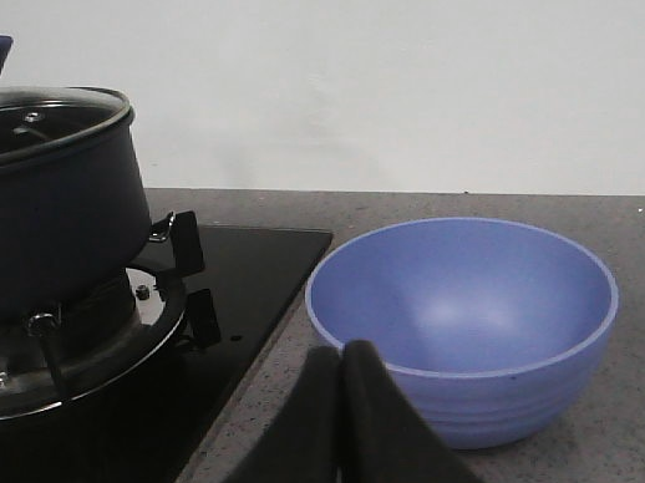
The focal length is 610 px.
Tell me the distance from the viewpoint to the spot at pixel (x=126, y=258). Answer: I'd estimate 37.3 cm.
How far does the spot at pixel (x=593, y=248) lie from the point of view of this shot? Answer: About 45.7 cm from the camera.
How much distance separates the camera from the spot at pixel (x=188, y=40)? Answer: I'd estimate 59.2 cm.
How far back from the lens is the spot at pixel (x=477, y=169)? Answer: It's about 58.1 cm away.
How much distance lies between the spot at pixel (x=47, y=453) and the spot at pixel (x=188, y=40), point to point? Answer: Looks like 40.5 cm.
Let me know the depth of the spot at pixel (x=47, y=453). Answer: Close to 32.4 cm.
does the spot at pixel (x=589, y=366) sit closer to the lens than the spot at pixel (x=148, y=237) does Answer: Yes
